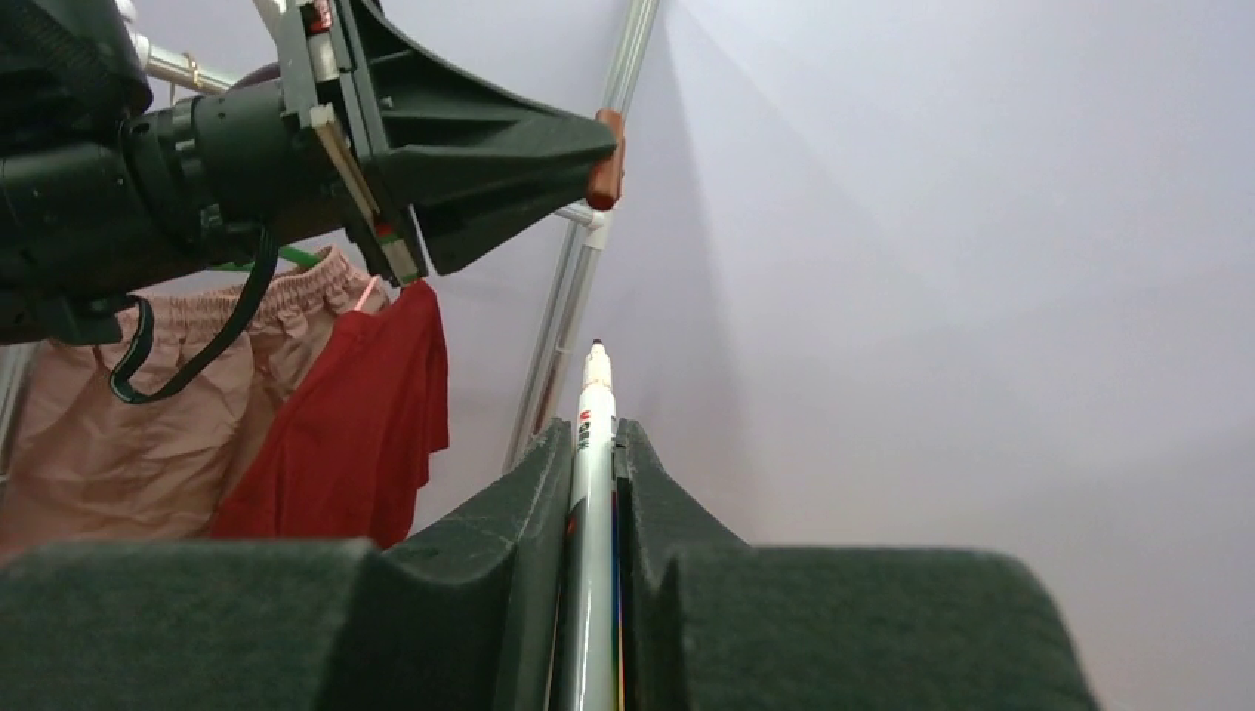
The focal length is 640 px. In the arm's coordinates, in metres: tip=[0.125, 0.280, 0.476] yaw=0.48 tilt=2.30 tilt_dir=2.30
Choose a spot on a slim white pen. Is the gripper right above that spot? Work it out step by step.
Slim white pen: pixel (586, 643)
Going straight down, the gripper lands at: (597, 435)
Offset right in the image ~ 0.005 m
Offset up in the image ~ -0.062 m
Image right, in the arm's axes = (cos(yaw), sin(yaw)) = (cos(0.48), sin(0.48)) = (0.887, 0.462)
Image up, in the arm's axes = (-sin(yaw), cos(yaw)) = (-0.462, 0.887)
Move = offset right * image right + offset up * image up = 0.005 * (0.887, 0.462) + (-0.062) * (-0.462, 0.887) = (0.033, -0.053) m
Goal = tip + move = (0.125, 0.280) + (0.033, -0.053) = (0.158, 0.227) m
Length of the move = sqrt(0.033**2 + (-0.053)**2) = 0.062 m
Lined up (within 0.02 m)? 0.062 >= 0.02, so no
